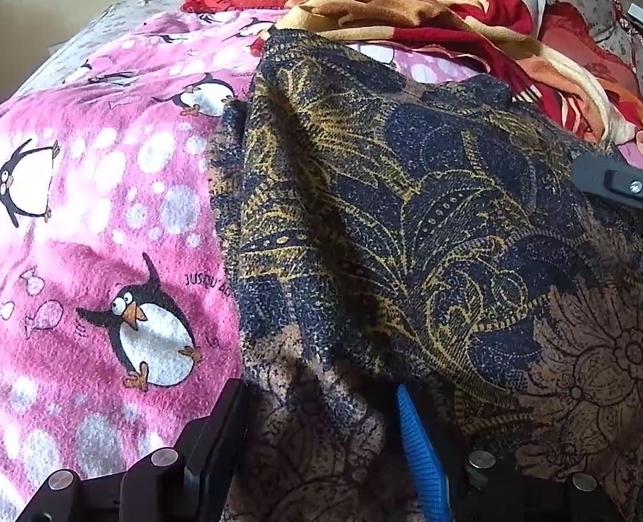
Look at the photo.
What's the camera's distance to the dark patterned garment @ (444,248) in metres? Roughly is fine. 0.14
Estimate the camera's range to the pink penguin blanket @ (48,248). Give it in metres. Roughly is fine. 0.14
Depth to pixel (467,49), please. Give it in metres. Roughly is fine. 0.23
Need the closer of pixel (171,30) and pixel (311,418) to the camera. pixel (311,418)
